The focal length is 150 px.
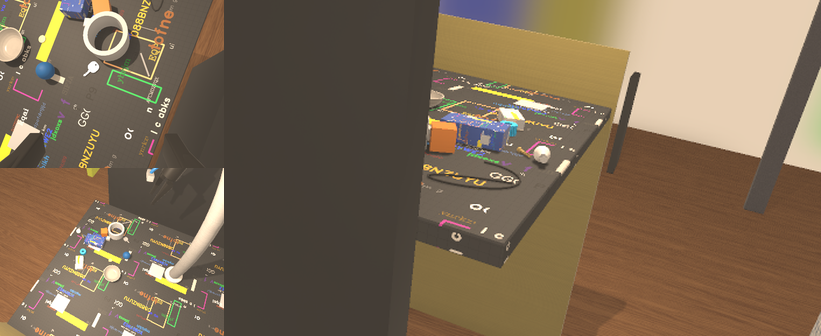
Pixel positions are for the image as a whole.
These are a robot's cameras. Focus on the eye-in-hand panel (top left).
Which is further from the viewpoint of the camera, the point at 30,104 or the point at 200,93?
the point at 200,93

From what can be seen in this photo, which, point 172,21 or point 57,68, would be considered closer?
point 172,21

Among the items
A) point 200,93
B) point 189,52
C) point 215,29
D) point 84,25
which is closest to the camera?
point 189,52

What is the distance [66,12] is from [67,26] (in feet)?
0.119

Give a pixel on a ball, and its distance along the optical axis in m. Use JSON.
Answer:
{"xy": [45, 70], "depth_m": 0.341}

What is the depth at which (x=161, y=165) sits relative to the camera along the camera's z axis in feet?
3.256

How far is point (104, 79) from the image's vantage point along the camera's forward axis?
35.3cm

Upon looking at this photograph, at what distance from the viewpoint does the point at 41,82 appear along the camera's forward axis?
1.260 feet

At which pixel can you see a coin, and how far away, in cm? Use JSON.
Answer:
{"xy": [42, 39], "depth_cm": 39.3}

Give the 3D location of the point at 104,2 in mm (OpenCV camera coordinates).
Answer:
(-17, -181, 329)

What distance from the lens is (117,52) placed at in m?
0.309

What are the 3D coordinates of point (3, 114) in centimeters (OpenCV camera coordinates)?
(-28.9, 8.2, 39.8)

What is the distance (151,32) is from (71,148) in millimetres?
329

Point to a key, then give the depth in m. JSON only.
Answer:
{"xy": [92, 68], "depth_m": 0.357}

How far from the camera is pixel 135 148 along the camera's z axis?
0.326 m

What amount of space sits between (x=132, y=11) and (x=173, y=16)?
0.094 m

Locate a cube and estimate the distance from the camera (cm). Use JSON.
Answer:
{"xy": [101, 6], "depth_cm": 33.0}

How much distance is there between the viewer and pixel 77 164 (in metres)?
0.347

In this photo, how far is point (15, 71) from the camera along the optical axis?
40.2 centimetres

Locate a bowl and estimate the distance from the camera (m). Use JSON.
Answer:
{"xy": [10, 44], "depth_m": 0.408}

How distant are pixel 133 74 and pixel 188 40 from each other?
5.42 inches

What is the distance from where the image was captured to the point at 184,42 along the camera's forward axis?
0.325 meters
